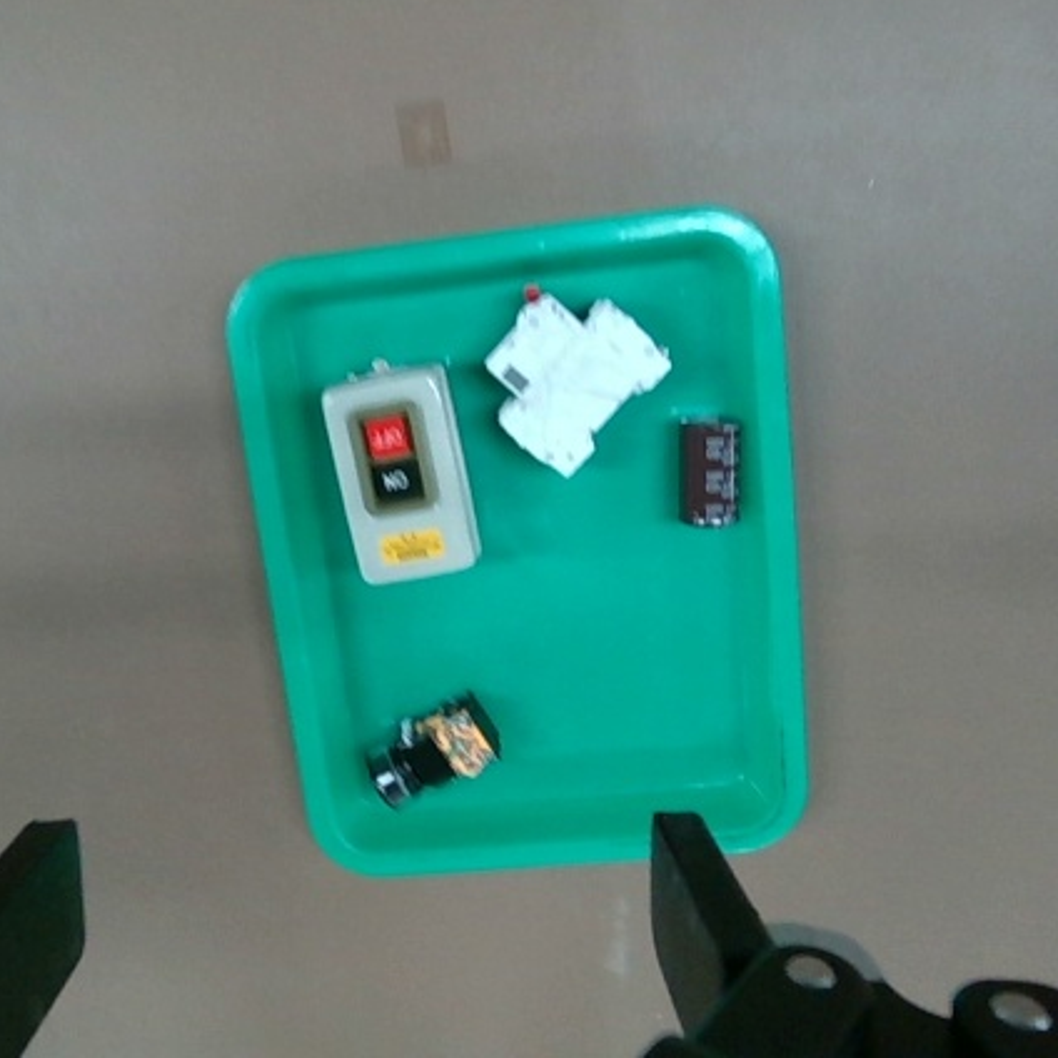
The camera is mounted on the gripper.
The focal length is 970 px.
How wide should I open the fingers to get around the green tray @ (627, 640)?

about 26.1 cm

